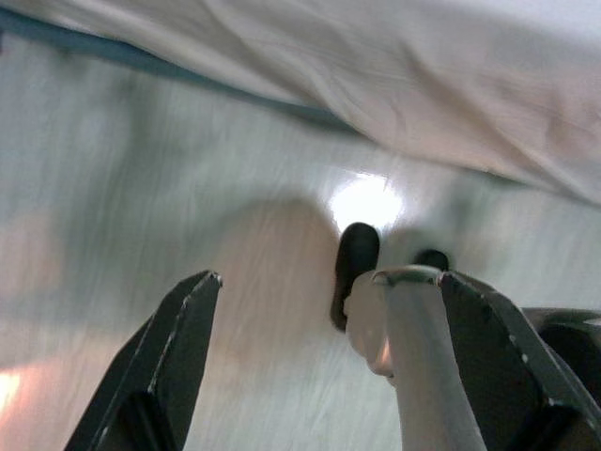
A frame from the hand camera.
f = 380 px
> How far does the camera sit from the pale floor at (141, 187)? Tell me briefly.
Relative to the camera, the pale floor at (141, 187) sits at a depth of 62.5 centimetres.
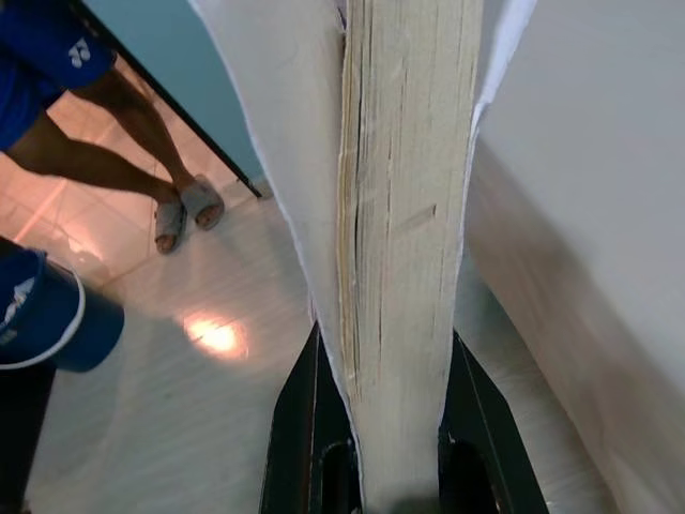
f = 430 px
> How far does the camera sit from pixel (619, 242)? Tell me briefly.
Relative to the camera, pixel (619, 242) sits at a depth of 30.5 centimetres.
